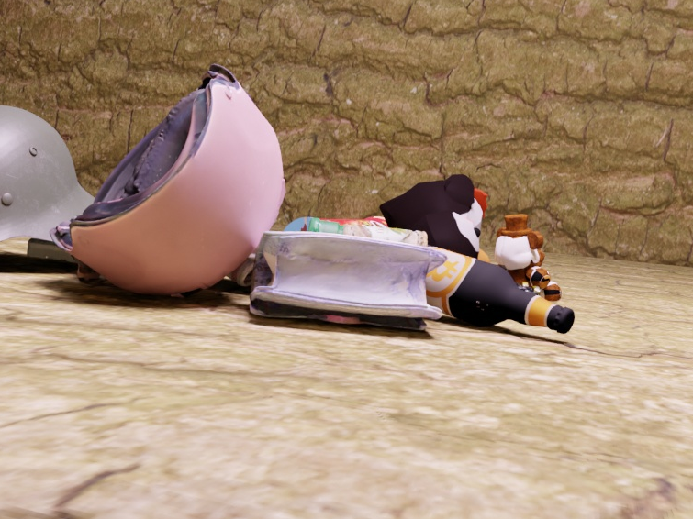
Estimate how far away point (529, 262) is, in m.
1.002
